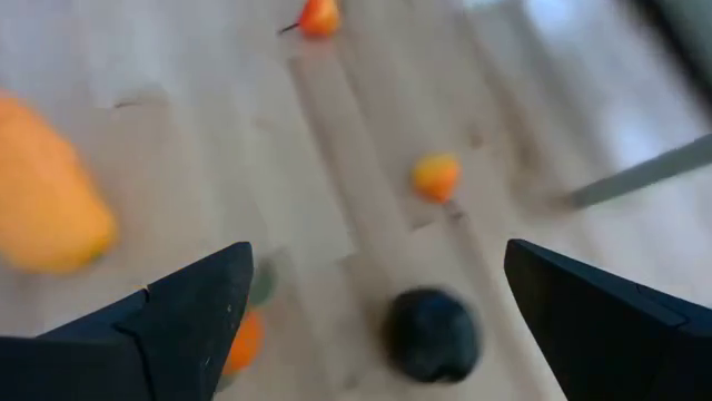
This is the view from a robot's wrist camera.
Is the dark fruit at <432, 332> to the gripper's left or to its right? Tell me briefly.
The dark fruit at <432, 332> lies to the gripper's right.
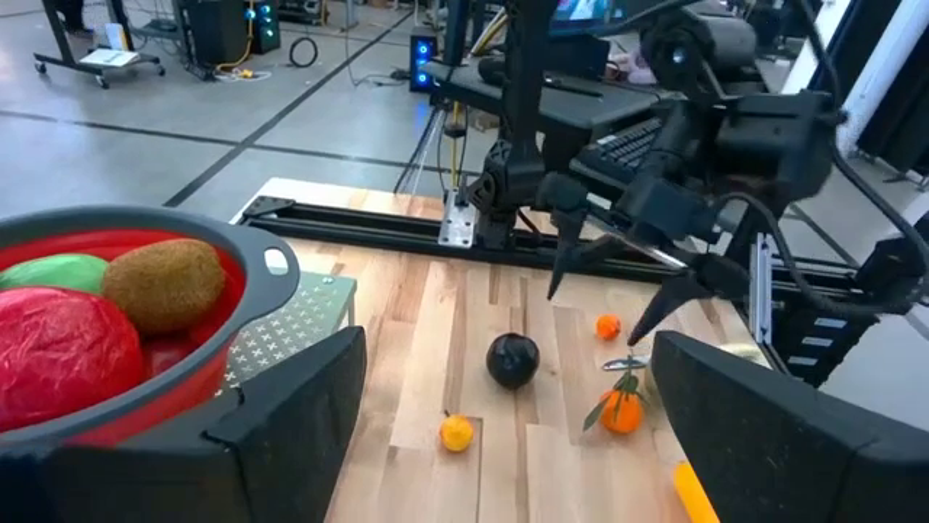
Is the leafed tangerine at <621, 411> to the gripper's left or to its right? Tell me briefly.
The leafed tangerine at <621, 411> lies to the gripper's right.
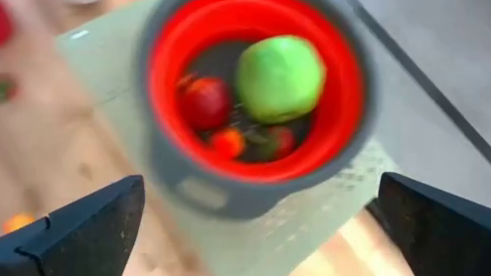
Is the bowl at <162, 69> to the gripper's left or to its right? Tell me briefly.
The bowl at <162, 69> lies to the gripper's left.
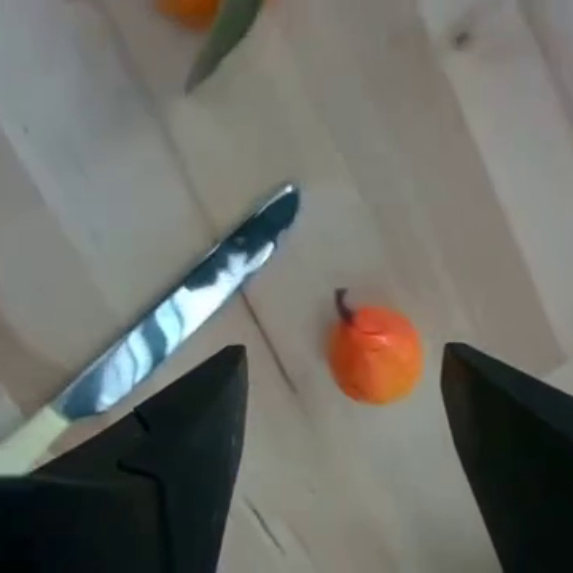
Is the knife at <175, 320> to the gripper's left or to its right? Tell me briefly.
The knife at <175, 320> lies to the gripper's left.
